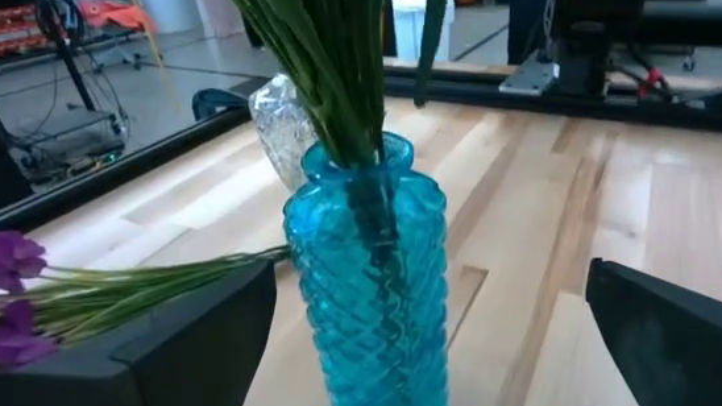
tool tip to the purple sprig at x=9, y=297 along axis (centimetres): 10
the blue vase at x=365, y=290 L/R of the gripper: left
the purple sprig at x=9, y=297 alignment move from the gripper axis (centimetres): left 22, down 7
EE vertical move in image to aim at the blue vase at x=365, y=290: down
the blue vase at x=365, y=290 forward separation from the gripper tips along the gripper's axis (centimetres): 2
